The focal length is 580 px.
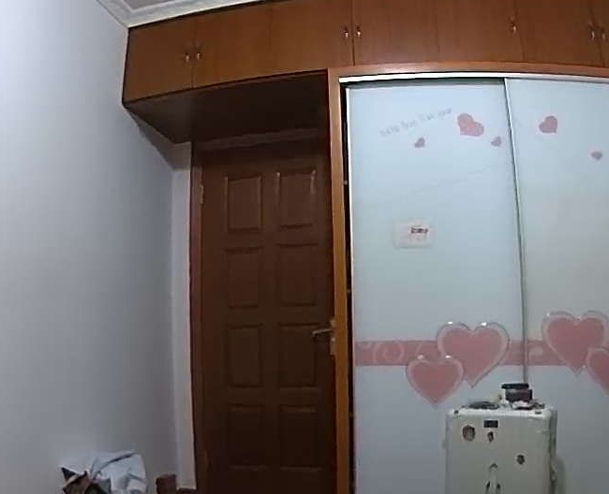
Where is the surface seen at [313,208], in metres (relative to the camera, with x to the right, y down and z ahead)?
(0.046, -0.209, 3.098)

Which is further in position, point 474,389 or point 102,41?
point 102,41

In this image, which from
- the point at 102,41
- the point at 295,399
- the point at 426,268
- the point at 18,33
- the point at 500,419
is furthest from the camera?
the point at 295,399

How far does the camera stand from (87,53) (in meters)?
2.423

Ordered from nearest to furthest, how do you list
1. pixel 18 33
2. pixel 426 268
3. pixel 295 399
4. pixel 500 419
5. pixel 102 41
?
1. pixel 500 419
2. pixel 18 33
3. pixel 426 268
4. pixel 102 41
5. pixel 295 399

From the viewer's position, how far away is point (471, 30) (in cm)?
242.0

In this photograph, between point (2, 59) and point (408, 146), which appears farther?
point (408, 146)

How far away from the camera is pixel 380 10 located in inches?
99.39

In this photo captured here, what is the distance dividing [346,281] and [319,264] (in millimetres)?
693

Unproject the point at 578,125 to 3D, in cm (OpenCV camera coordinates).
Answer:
(114.8, -57.5, 226.7)

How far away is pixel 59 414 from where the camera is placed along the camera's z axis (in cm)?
201.5

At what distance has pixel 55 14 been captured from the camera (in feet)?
7.095

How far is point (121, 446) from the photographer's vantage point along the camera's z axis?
7.983 ft

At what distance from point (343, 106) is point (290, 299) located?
3.508ft

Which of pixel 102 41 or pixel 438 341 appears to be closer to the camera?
pixel 438 341

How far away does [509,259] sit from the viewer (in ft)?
7.359

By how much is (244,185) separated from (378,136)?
39.59 inches

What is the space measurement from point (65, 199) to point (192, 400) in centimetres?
138.6

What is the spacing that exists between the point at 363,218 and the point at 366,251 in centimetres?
14.1

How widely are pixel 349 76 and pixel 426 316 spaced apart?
3.605 feet

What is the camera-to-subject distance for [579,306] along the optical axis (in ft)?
6.997

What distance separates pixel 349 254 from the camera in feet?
7.843

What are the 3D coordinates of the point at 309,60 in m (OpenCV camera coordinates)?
(0.020, -0.858, 2.549)
